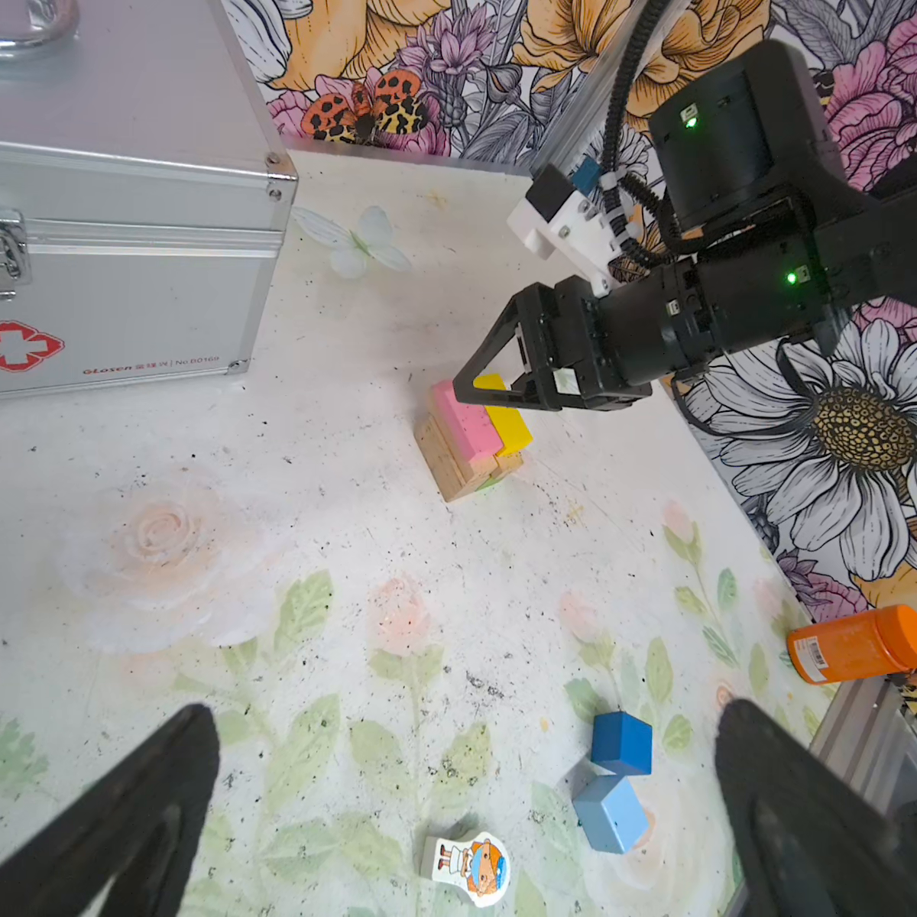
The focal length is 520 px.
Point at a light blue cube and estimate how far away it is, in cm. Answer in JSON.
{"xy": [608, 807], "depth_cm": 33.0}
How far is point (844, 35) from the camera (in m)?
0.51
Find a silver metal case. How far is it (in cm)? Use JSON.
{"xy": [23, 218], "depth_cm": 21.1}
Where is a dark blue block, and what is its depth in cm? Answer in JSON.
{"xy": [619, 733], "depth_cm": 36.2}
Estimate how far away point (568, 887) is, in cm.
32.5
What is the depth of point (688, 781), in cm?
40.6
